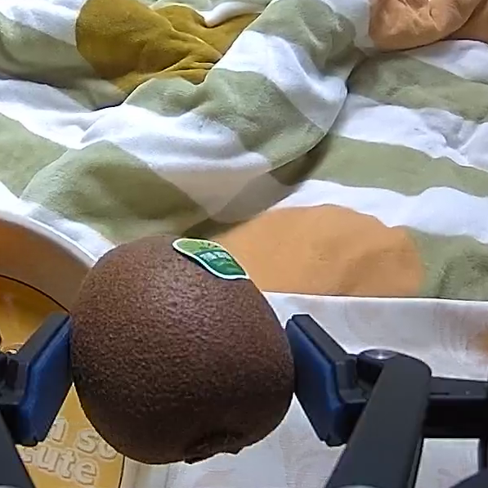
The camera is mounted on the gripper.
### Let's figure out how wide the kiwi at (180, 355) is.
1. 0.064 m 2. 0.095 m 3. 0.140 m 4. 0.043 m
4.

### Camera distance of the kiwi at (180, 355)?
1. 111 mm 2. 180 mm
1.

